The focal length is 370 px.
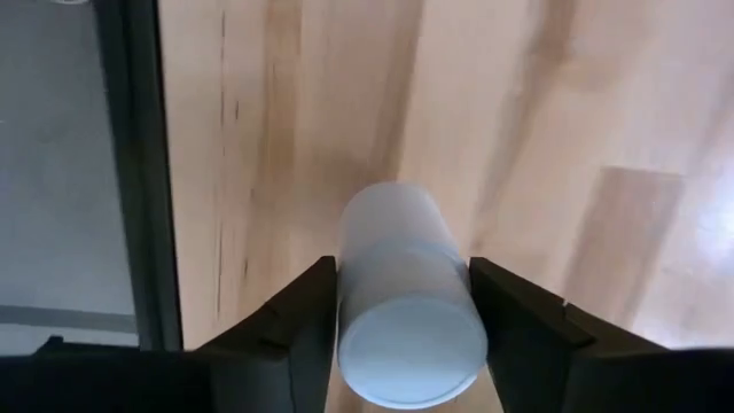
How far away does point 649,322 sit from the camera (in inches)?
7.63

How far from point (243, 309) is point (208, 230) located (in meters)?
0.044

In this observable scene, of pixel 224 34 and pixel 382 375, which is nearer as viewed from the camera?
pixel 382 375

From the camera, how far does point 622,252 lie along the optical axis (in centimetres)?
17.7

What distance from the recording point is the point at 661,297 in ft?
0.617

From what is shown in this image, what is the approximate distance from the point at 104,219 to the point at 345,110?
2.532ft

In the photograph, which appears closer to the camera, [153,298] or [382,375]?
[382,375]

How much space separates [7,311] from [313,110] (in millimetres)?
951

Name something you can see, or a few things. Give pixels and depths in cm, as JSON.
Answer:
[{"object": "white cap", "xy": [407, 345], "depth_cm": 7.8}, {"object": "black frame rail", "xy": [139, 172], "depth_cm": 15.4}]

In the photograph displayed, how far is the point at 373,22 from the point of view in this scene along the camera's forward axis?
5.39 inches

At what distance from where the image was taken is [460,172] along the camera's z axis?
6.28 inches

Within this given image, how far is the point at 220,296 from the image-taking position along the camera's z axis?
178 mm

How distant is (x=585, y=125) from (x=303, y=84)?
0.382ft

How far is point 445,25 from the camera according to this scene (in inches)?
5.43

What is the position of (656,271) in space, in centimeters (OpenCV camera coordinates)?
(13.9, 3.2, 18.2)

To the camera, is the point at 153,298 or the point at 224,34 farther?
the point at 153,298

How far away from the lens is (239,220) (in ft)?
0.538

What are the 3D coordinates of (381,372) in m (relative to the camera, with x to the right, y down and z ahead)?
(0.002, 0.036, 0.080)
